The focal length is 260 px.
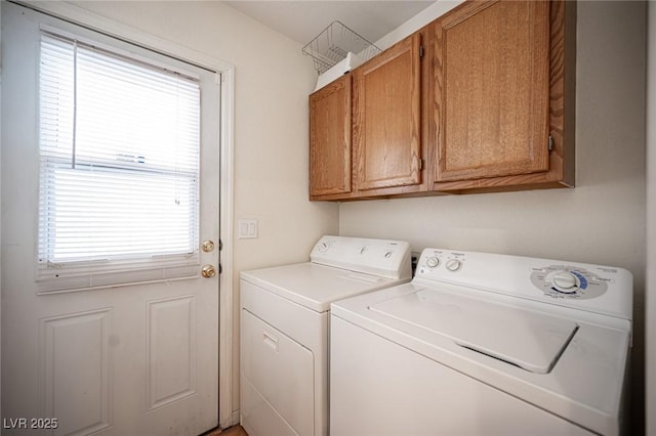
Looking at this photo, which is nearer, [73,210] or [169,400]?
[73,210]

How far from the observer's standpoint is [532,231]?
1.23 meters

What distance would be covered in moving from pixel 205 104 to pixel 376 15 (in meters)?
1.24

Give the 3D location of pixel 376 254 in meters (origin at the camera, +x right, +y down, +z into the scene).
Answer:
(0.29, 0.22, 1.57)

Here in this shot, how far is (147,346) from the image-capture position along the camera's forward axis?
53.9 inches

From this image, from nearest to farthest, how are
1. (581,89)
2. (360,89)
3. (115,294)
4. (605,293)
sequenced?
(605,293) → (581,89) → (115,294) → (360,89)

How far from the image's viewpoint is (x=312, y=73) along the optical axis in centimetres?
204

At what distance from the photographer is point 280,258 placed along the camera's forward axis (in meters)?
1.86

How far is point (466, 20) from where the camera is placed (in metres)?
1.13

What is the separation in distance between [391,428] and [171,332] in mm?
1236

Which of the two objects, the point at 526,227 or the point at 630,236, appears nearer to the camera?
the point at 630,236

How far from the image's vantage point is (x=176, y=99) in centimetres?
146

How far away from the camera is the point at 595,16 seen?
3.49ft

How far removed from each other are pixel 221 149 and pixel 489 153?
1.43 meters

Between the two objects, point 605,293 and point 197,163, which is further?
point 197,163

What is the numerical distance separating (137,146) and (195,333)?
1073 mm

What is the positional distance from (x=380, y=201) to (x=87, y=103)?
172 cm

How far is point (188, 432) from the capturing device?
4.88 ft

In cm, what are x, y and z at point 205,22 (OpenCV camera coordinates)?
(-72, -116, 154)

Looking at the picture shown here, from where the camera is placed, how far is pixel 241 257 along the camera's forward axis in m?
1.68

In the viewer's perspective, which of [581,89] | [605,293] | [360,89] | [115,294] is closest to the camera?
[605,293]

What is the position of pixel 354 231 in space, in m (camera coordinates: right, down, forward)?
(0.21, 0.11, 2.11)

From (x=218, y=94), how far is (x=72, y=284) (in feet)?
4.07
